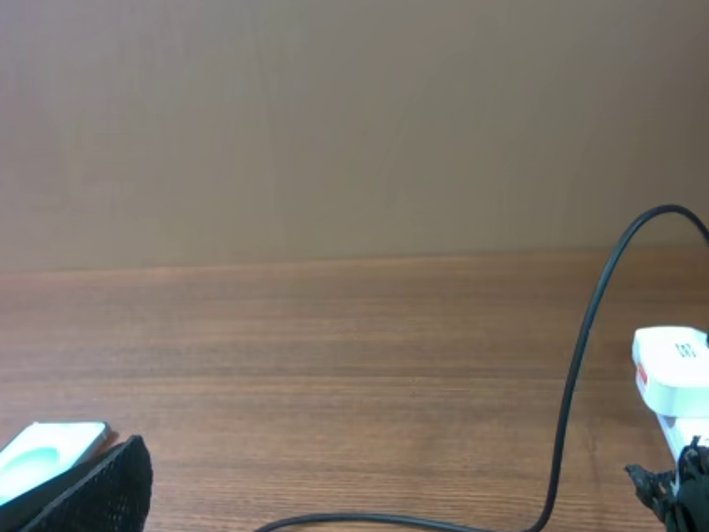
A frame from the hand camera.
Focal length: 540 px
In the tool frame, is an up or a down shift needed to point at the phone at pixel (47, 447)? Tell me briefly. Move down.
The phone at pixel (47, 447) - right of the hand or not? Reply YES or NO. NO
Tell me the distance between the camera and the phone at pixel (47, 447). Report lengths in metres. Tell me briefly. 0.374 meters, roughly.
